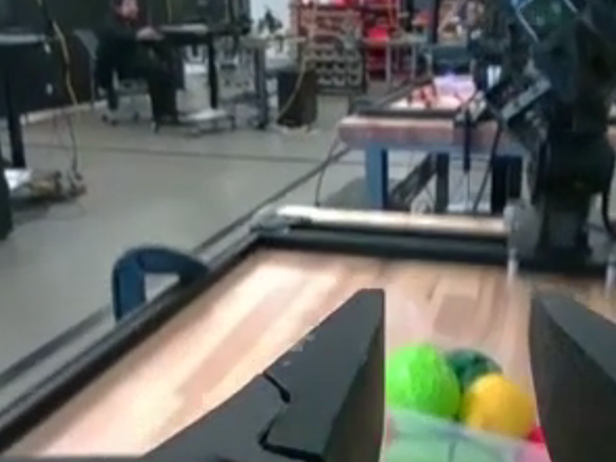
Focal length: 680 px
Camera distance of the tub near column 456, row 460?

1.1 ft

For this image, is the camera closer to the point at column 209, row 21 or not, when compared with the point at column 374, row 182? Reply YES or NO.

NO

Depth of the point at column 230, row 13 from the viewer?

17.5 ft

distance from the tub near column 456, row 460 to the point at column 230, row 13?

17.5 ft

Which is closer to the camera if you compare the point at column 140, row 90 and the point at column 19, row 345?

the point at column 19, row 345

